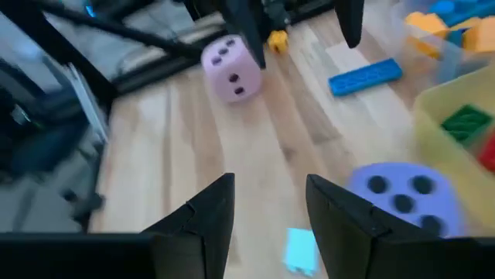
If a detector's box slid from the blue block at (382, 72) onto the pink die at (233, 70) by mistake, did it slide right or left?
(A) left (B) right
(A) left
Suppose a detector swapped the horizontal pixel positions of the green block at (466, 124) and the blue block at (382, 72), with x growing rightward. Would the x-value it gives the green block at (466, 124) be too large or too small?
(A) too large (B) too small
(B) too small
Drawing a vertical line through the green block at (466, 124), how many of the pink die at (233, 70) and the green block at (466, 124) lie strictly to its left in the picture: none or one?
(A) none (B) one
(B) one
